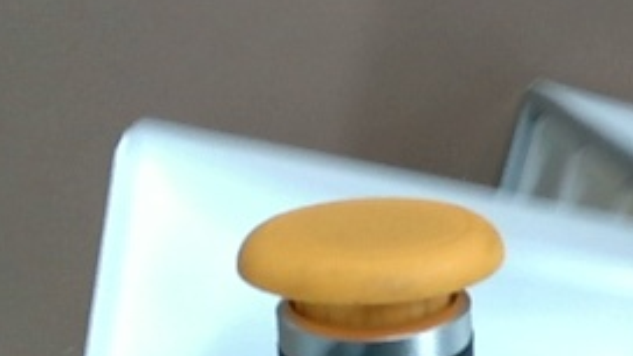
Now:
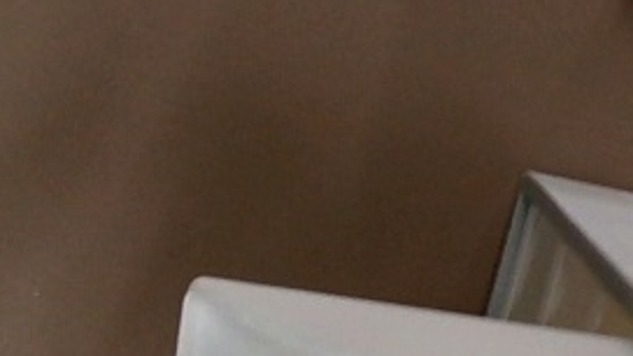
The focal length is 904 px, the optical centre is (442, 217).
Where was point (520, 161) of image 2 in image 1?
[527, 71]
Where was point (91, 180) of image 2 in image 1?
[39, 74]
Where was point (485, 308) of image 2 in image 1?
hidden
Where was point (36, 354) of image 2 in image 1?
out of view
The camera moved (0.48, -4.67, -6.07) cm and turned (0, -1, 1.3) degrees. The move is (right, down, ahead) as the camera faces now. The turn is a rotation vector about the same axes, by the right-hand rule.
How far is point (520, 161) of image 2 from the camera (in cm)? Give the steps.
Same point in image 1: (527, 71)
Lens distortion: small
Without the rotation = (527, 71) rotated by (0, 1, -1.3) degrees = (540, 69)
Parallax in y = 69 - 161 = -92 px
Pixels from centre = 69 - 217 = -148 px
Depth = (focal length * move down - pixels from centre * move ahead) / parallax = (904 * (-4.67) - (-148) * (-6.07)) / (-92) = (-4221.68 - 898.36) / (-92) = -5120.04 / (-92) = 55.7 cm
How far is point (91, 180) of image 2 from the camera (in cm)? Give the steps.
Same point in image 1: (39, 74)
Lens distortion: small
Without the rotation = (39, 74) rotated by (0, 1, -1.3) degrees = (55, 84)
Parallax in y = 84 - 180 = -96 px
Pixels from centre = 84 - 217 = -133 px
Depth = (focal length * move down - pixels from centre * move ahead) / parallax = (904 * (-4.67) - (-133) * (-6.07)) / (-96) = (-4221.68 - 807.31) / (-96) = -5028.99 / (-96) = 52.4 cm
